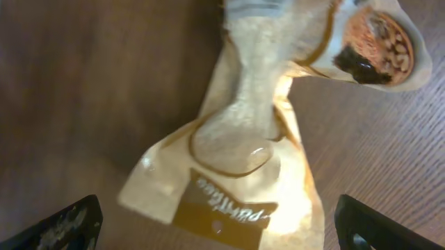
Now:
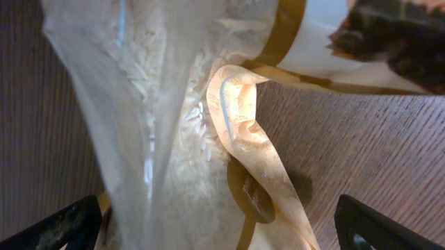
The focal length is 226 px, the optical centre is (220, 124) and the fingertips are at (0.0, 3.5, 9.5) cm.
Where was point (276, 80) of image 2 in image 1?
[311, 75]
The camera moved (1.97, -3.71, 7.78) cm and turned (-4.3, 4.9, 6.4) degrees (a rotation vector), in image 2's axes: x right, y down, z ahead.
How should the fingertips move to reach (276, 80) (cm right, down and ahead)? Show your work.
Match in image 1: (311, 75)
Lens distortion: small
With the camera's turn undone = (311, 75) rotated by (4.3, -4.9, -6.4) degrees = (284, 50)
Disparity in y = 50 - 80 = -30 px
Pixels from centre = 50 - 124 = -74 px
Depth = (focal length * move down - pixels from centre * move ahead) / disparity = (226 * (-3.71) - (-74) * 7.78) / (-30) = (-838.46 - (-575.72)) / (-30) = -262.74 / (-30) = 8.8 cm
Right of the camera = (x - centre x) * depth / focal length = (276 - 220) * 8.8 / 226 = 2.2 cm
Down from the camera = (y - centre y) * depth / focal length = (80 - 124) * 8.8 / 226 = -1.7 cm
From the fingertips = (right, down, depth) - fingertips = (2.2, -1.7, 8.8) - (0.0, 3.5, 9.5) = (2.2, -5.2, -0.7) cm
Is that point where the fingertips would close? no
